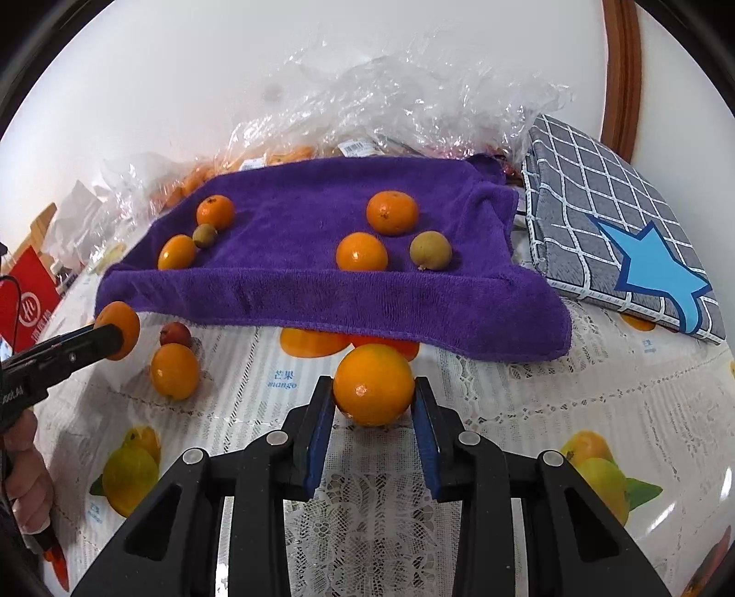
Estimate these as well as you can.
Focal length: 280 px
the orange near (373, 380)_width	1.3 inches.
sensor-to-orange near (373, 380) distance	4.0 inches.
